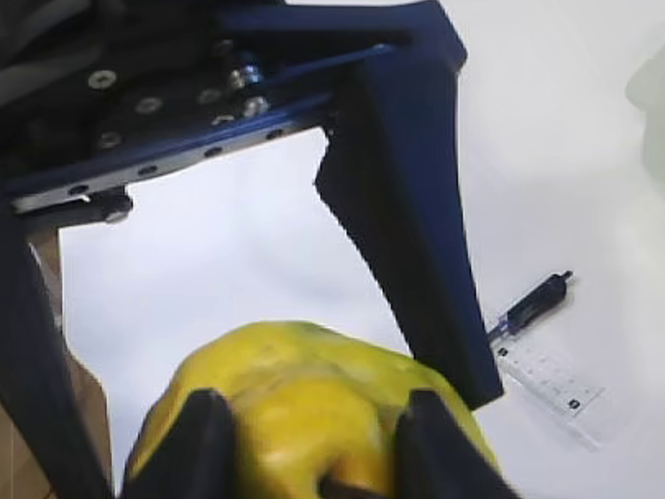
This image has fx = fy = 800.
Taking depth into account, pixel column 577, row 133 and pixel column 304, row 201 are 20.3 centimetres apart.
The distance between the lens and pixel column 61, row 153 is 17.0 centimetres.
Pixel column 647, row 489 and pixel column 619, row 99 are 30.0 centimetres apart.
